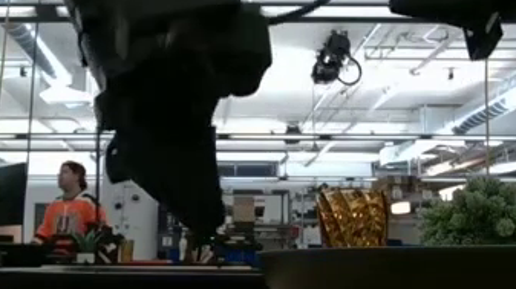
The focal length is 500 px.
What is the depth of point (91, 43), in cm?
29.2
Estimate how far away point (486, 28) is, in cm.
46.8
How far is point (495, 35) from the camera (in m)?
0.449
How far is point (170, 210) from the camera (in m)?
0.297
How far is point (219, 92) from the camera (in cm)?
26.6
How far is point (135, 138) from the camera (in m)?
0.265
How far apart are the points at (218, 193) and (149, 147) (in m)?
0.044
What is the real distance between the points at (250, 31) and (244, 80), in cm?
3.6
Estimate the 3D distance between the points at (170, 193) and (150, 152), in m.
0.044
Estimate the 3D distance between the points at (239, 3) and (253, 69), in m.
0.102
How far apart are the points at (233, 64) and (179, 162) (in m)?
0.087
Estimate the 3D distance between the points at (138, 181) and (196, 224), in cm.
4.6
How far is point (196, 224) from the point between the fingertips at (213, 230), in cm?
1.5
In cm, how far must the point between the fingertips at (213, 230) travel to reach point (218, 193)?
2.4
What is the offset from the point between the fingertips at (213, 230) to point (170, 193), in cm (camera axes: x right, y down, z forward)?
-2.5, -2.1, 1.8
